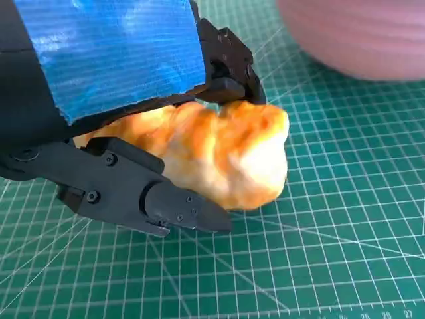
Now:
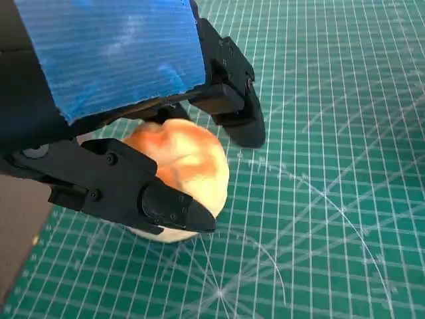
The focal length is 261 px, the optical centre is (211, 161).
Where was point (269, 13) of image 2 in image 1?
out of view
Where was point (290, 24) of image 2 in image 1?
out of view
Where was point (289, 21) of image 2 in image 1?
out of view
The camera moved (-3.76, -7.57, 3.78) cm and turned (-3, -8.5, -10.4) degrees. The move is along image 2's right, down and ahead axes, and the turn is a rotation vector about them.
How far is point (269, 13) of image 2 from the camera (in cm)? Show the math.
In image 1: out of view, so can't triangulate
Estimated depth ≈ 30.1 cm
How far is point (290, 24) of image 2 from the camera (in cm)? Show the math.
In image 1: out of view, so can't triangulate
Estimated depth ≈ 28.5 cm
